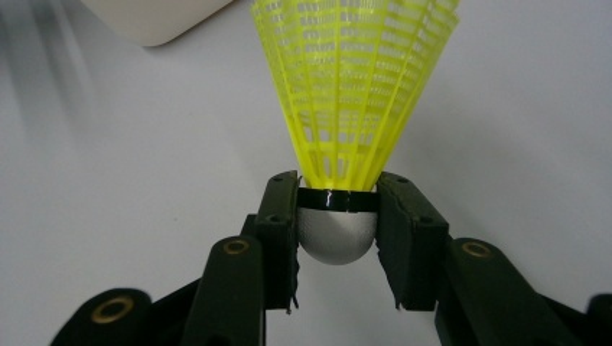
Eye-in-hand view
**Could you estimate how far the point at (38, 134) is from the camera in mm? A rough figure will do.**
241 millimetres.

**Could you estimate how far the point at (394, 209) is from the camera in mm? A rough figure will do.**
79 millimetres.

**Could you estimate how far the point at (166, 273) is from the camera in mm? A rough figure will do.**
178 millimetres.

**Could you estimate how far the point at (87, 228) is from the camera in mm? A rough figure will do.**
201 millimetres.

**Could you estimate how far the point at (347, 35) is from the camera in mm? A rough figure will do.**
75 millimetres.

